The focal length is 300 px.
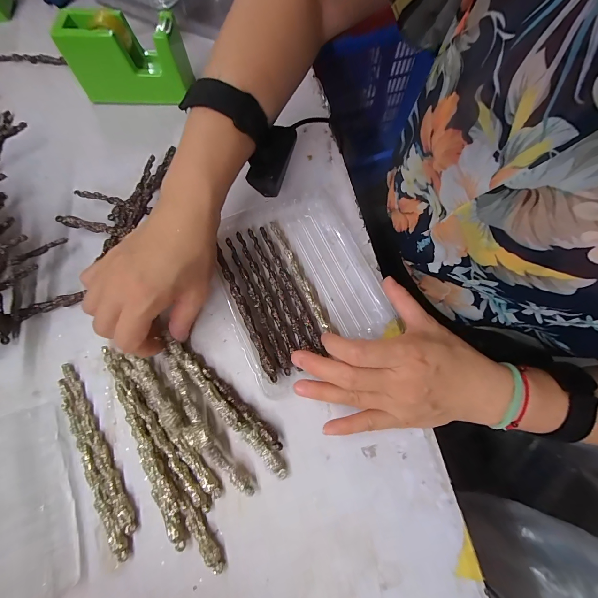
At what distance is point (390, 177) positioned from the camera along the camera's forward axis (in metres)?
0.35

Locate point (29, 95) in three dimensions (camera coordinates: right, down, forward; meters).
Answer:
(-0.355, -0.269, 0.390)

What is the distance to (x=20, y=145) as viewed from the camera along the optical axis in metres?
0.36

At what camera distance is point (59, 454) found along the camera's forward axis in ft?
0.84

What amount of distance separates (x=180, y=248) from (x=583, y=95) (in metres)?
0.26

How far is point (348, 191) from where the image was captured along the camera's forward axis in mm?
347

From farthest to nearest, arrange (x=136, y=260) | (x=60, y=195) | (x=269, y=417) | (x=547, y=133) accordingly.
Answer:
(x=60, y=195) > (x=269, y=417) > (x=136, y=260) > (x=547, y=133)

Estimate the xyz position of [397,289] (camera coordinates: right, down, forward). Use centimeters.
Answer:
(9.1, -0.8, 27.1)

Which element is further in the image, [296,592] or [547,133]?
[296,592]

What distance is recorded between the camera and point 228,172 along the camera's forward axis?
0.809 ft

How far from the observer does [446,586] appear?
228 millimetres

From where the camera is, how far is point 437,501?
246 mm

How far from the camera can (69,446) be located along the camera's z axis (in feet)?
0.84

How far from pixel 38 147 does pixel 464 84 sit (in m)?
0.46

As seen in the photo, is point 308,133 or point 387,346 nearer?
point 387,346

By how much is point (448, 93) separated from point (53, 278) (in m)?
0.40

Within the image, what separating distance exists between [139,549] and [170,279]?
21.5 cm

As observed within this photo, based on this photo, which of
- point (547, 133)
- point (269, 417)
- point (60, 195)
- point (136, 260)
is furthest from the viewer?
point (60, 195)

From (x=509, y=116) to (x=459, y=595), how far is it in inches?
13.59

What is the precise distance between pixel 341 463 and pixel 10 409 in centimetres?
30.0

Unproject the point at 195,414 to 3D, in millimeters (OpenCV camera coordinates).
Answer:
(-88, 98, 252)

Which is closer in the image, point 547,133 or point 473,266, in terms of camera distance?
point 547,133

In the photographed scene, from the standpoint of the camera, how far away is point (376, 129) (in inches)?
49.98
